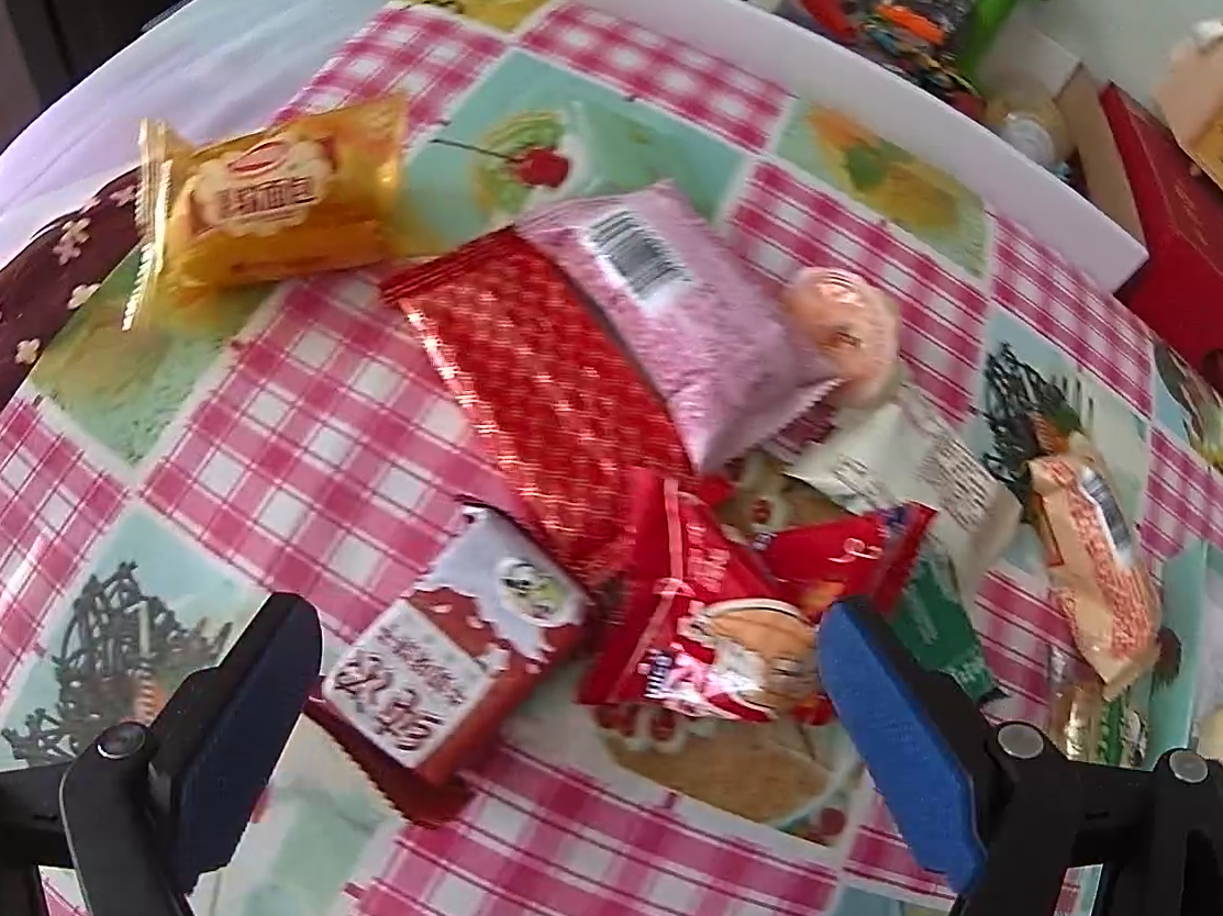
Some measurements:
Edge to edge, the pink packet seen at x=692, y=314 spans 4.7 cm.
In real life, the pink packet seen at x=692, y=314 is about 9.6 cm long.
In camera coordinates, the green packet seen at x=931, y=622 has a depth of 17.4 cm.
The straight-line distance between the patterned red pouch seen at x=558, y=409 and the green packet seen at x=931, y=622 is 13.2 cm.
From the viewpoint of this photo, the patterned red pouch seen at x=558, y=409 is 20.5 cm away.
